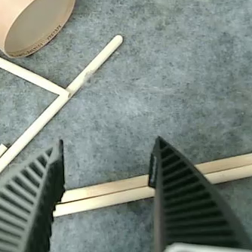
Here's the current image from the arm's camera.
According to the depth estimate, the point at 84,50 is 0.21 m from the camera.
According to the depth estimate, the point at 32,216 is 0.09 m from the camera.
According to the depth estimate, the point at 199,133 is 0.19 m from the camera.
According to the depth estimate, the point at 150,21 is 0.22 m from the camera.
